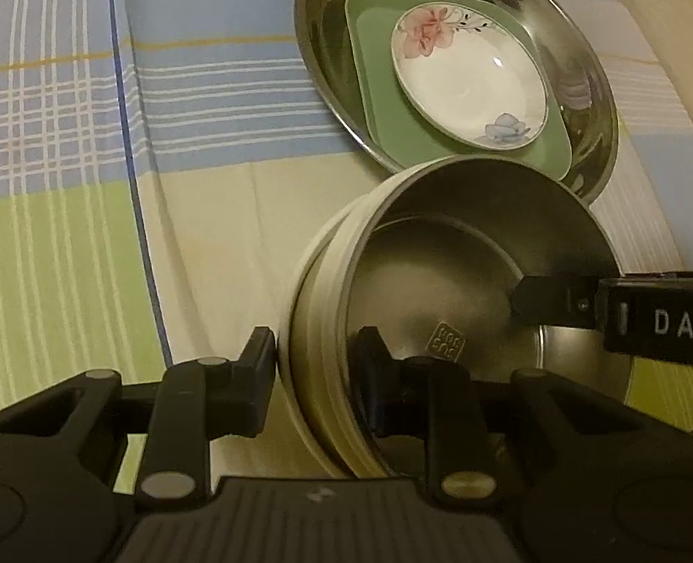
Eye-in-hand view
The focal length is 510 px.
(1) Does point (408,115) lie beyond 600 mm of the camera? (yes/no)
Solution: no
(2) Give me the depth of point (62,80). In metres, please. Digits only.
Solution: 0.216
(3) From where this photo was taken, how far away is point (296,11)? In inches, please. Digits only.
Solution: 9.0
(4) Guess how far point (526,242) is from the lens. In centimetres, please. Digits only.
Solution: 18.2
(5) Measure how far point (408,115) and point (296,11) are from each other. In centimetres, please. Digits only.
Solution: 8.3
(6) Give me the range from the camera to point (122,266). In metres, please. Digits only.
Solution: 0.208
